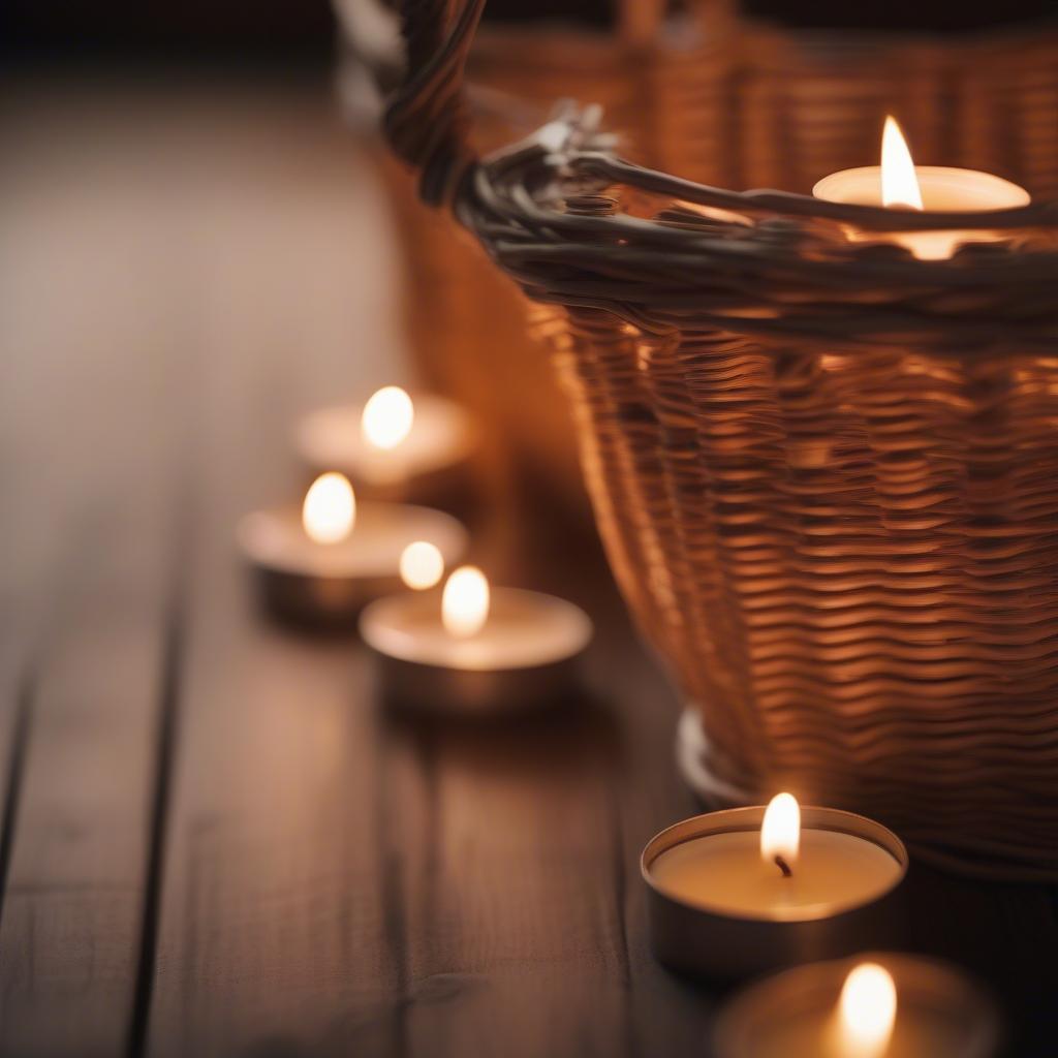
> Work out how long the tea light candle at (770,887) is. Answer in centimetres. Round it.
4
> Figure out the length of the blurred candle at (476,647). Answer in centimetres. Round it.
4
